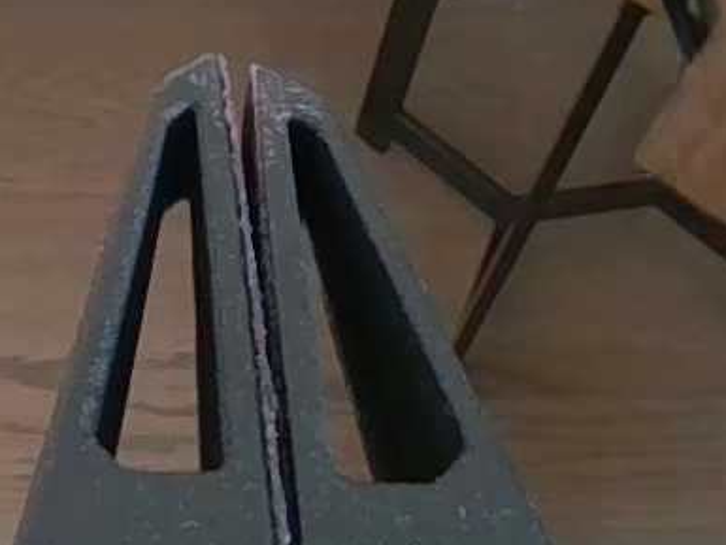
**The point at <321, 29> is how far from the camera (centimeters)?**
107.8 centimeters

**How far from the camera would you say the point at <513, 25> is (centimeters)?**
111.2 centimeters

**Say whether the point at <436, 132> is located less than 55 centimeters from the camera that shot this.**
nope

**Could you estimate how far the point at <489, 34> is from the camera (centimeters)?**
110.3 centimeters

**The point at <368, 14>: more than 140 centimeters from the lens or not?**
nope

